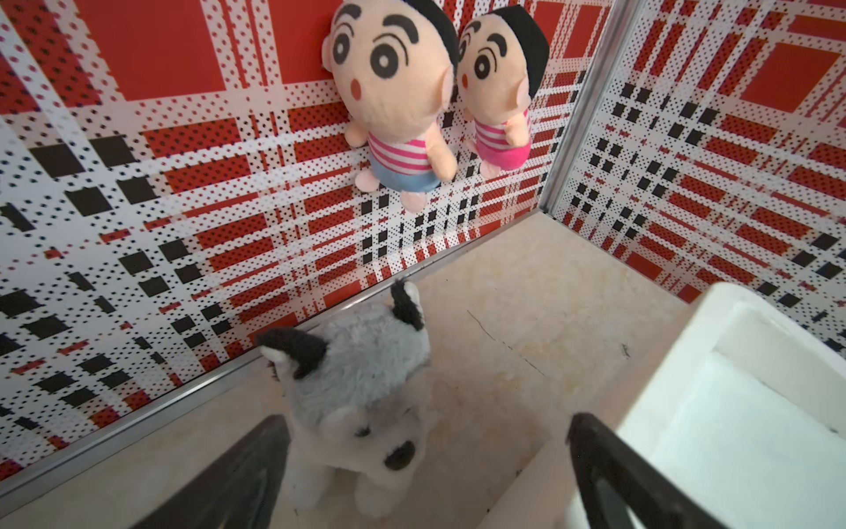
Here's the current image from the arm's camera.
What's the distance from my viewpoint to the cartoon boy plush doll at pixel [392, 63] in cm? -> 22.0cm.
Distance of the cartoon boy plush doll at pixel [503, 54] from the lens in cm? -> 29.5cm.
